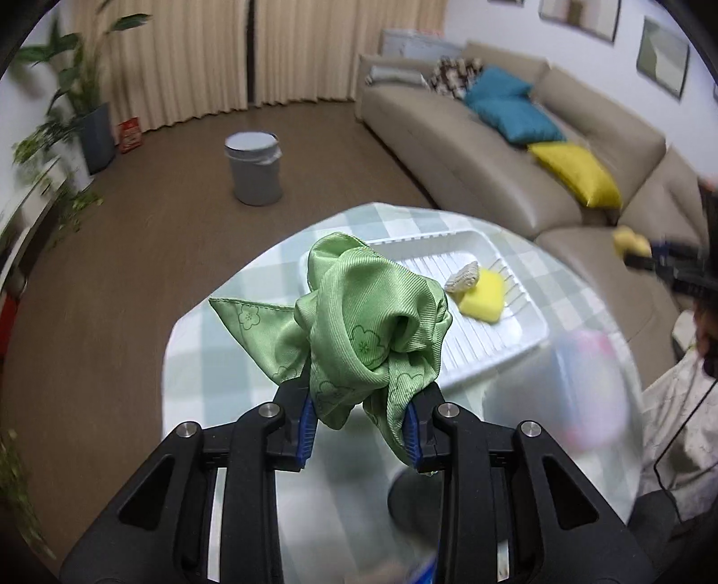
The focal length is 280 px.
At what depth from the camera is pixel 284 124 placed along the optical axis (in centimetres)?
176.8

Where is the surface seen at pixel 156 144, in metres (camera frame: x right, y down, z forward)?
(-1.626, -1.159, 1.591)

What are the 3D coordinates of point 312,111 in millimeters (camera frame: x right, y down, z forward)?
(-383, -1508, 2007)

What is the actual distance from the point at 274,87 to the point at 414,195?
1.85 m

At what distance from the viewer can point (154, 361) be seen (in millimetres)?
674

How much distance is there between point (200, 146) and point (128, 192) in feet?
1.99

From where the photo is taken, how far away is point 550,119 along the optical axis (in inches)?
37.66

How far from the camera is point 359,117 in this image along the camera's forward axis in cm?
178.3

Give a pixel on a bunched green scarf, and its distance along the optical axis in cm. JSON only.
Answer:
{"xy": [368, 315], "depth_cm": 8.2}

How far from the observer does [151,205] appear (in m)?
1.10

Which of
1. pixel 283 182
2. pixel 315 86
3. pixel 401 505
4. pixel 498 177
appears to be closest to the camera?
pixel 401 505

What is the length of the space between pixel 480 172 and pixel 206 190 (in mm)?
1244

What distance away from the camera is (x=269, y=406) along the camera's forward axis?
0.08 meters

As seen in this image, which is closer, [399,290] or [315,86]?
[399,290]

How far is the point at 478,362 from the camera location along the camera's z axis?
0.28 meters

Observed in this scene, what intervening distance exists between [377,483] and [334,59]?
2.83 meters

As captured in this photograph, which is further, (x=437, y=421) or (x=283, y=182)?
(x=283, y=182)

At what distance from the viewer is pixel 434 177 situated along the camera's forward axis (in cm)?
112.6
